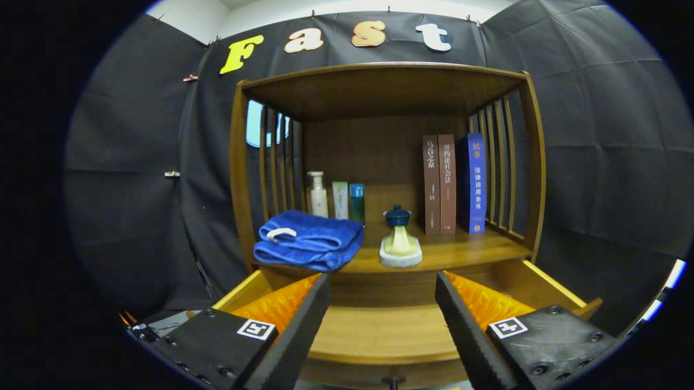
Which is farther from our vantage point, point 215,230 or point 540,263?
point 215,230

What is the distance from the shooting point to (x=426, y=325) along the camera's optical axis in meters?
0.295

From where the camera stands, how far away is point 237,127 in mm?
345

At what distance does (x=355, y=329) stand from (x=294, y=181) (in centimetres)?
47.2

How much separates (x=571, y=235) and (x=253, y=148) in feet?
4.811

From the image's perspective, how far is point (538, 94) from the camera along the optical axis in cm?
57.9

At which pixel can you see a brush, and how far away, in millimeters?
(401, 238), 355 millimeters

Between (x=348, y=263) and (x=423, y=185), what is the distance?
1.258 feet

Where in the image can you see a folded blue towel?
(309, 240)

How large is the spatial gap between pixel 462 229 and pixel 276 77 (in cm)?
55.7

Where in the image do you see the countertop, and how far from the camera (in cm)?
(461, 250), 36.8 cm

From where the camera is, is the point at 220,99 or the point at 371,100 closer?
the point at 371,100

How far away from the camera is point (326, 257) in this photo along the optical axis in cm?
33.7

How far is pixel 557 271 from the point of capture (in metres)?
0.528

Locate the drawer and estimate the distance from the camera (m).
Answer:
[386, 334], 0.291 m

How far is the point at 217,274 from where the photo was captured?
3.777 feet

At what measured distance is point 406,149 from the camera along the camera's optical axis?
62.5 centimetres

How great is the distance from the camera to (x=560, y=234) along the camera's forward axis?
1.770 feet

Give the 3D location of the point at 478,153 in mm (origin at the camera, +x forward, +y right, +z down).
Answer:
(423, 292, -107)

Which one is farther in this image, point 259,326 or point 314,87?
point 314,87

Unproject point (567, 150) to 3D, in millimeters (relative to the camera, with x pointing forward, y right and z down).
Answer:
(489, 808, -190)
